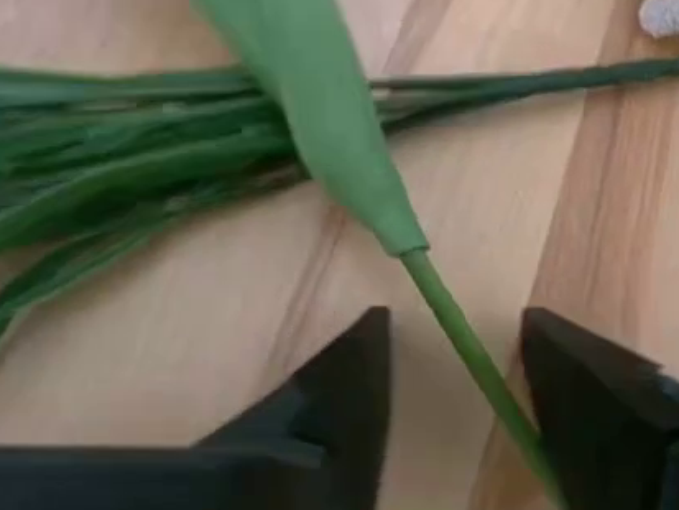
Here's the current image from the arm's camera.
Distance to the spot at 625,61 exceeds distance to the spot at 109,168 by how much (inches)? Number only.

1.1

How far off is the spot at 467,134 from whoever took this picture (inches)? Number only.

4.9

camera to the spot at 403,247 distance pls
[inches] Number only.

3.8

Give me the range from the camera to the spot at 170,272. [inches] Number only.

4.5

How far from the camera would you say the spot at 308,344 is (inches)? Number only.

4.4

